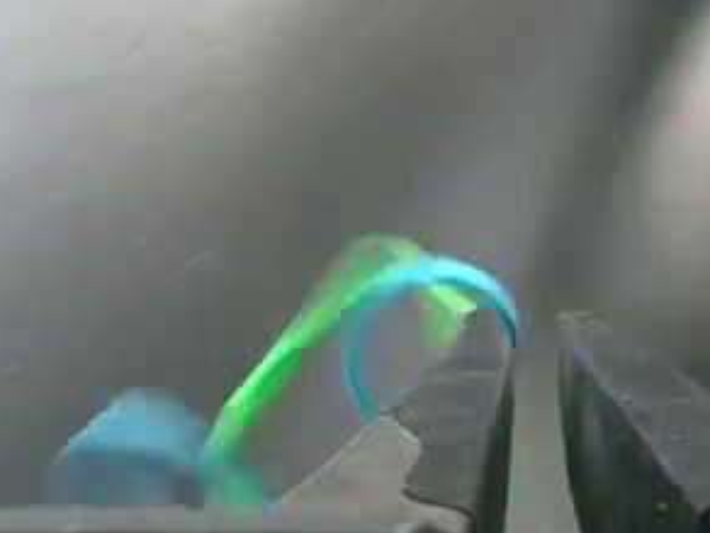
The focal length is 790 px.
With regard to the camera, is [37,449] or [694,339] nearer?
[37,449]

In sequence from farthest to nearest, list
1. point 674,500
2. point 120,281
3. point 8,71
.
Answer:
point 8,71, point 120,281, point 674,500

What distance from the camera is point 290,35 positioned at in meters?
0.27

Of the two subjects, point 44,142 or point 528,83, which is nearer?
point 44,142

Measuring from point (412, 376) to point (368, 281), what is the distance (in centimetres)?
3.0

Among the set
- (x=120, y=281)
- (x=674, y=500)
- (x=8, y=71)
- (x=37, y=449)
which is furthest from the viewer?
(x=8, y=71)

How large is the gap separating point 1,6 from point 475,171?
0.16 metres

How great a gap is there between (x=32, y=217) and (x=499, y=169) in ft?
0.43

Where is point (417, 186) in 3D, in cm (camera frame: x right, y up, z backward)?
(1.9, 2.4, -23.6)

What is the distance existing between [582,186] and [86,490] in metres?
0.16

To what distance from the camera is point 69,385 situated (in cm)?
19.5

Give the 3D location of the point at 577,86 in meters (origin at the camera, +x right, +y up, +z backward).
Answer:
(0.079, 0.063, -0.267)

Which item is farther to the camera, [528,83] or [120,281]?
[528,83]

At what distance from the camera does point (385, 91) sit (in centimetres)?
25.9

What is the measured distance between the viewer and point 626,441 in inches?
2.76

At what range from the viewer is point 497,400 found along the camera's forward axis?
78 mm

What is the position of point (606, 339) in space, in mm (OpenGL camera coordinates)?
(31, -9, -94)

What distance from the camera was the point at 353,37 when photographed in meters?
0.27

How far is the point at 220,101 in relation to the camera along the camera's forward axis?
0.819 feet

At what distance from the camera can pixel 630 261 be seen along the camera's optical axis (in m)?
0.23

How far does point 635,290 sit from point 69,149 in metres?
0.17

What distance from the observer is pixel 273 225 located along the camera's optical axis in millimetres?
225

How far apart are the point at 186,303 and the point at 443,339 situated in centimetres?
6.7
